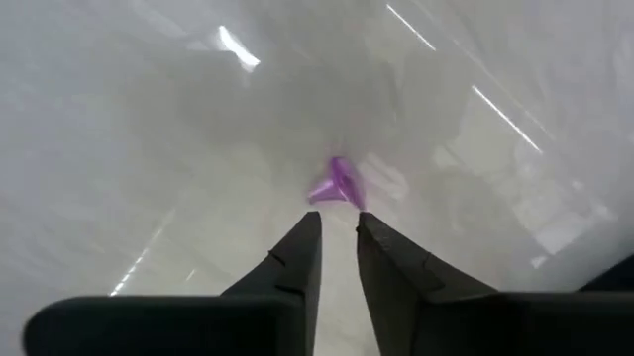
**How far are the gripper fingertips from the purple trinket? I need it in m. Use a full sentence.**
The gap between the jaw tips and the purple trinket is about 0.023 m.

